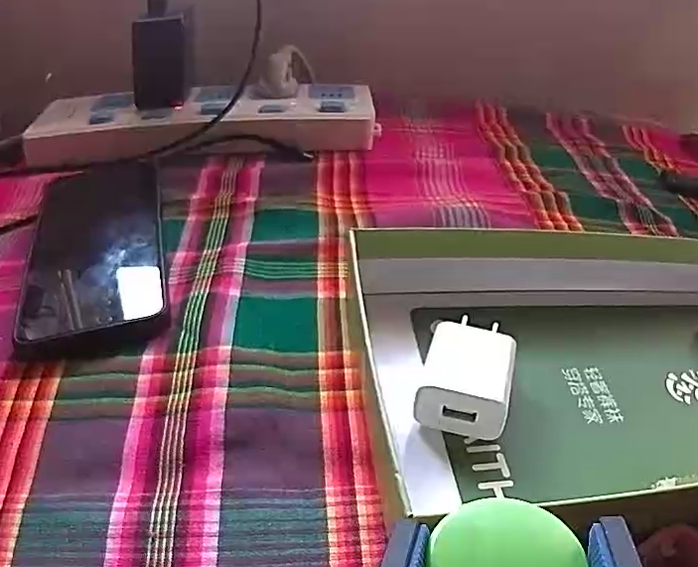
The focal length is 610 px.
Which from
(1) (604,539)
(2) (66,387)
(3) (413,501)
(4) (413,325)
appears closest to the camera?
(1) (604,539)

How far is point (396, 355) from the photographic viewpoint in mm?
251

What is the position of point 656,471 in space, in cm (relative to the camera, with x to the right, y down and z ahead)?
(11.6, 7.1, 20.3)

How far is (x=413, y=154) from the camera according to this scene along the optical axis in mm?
427

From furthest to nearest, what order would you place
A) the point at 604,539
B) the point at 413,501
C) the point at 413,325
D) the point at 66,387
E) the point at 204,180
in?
the point at 204,180
the point at 413,325
the point at 66,387
the point at 413,501
the point at 604,539

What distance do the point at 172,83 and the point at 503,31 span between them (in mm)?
276

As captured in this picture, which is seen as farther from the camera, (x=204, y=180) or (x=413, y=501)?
(x=204, y=180)

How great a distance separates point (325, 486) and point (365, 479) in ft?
0.048

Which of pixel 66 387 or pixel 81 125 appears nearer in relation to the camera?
pixel 66 387

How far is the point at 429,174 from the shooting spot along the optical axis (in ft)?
1.304

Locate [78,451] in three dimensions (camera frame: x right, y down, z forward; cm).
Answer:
(-10.5, 5.7, 20.9)

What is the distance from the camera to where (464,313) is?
276 millimetres

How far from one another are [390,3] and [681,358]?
0.372m

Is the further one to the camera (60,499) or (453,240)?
(453,240)

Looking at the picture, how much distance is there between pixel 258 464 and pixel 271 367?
46mm

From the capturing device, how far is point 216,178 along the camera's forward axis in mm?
381

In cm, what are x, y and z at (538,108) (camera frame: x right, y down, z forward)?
(16.5, -16.4, 52.6)

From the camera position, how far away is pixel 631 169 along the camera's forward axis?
1.479ft

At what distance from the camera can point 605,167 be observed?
1.456 feet

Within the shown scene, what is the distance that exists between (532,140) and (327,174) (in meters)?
0.189

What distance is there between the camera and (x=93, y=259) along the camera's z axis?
290 millimetres

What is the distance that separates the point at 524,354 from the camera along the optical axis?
0.255 meters

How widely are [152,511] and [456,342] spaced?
0.128 metres
